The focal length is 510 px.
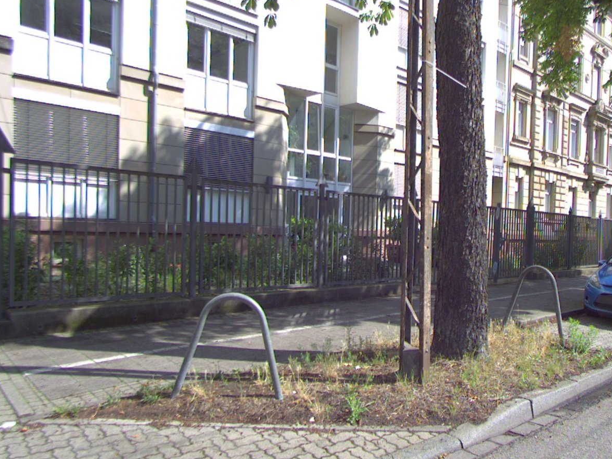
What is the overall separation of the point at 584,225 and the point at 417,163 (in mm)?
14541

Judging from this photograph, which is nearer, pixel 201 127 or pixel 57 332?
pixel 57 332

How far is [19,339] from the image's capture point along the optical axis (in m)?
6.26

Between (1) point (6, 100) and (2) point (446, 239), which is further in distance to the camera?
(1) point (6, 100)

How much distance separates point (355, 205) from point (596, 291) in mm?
4611

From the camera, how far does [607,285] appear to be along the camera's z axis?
8426 millimetres

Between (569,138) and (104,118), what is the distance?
80.9 feet

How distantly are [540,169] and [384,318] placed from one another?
21.6 m

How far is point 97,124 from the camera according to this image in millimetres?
12796

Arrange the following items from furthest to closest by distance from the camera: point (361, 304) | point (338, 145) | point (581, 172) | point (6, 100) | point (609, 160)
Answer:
point (609, 160)
point (581, 172)
point (338, 145)
point (6, 100)
point (361, 304)

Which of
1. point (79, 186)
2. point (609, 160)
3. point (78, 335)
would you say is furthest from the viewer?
point (609, 160)

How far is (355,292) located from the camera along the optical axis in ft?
32.0

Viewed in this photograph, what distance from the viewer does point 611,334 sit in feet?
24.5

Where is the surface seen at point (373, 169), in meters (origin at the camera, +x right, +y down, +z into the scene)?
(2.49, -2.07, 18.48)

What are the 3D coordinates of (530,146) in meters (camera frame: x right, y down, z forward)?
(11.54, -4.12, 25.38)

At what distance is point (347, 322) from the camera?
7.42 m

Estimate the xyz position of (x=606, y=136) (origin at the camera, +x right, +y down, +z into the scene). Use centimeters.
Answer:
(1902, -568, 3082)

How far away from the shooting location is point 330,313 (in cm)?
808

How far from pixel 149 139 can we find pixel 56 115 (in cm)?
206

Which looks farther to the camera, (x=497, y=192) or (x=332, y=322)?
(x=497, y=192)

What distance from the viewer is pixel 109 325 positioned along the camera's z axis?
702cm

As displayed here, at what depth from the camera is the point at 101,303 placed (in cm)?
821

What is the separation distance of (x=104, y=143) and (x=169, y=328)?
7431 millimetres
